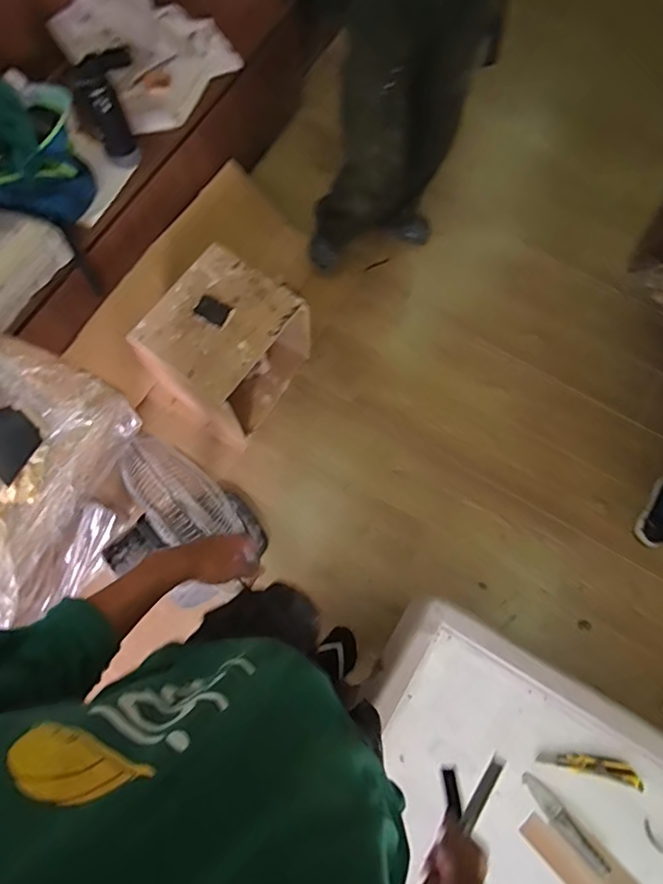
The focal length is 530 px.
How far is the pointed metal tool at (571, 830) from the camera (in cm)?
101.7
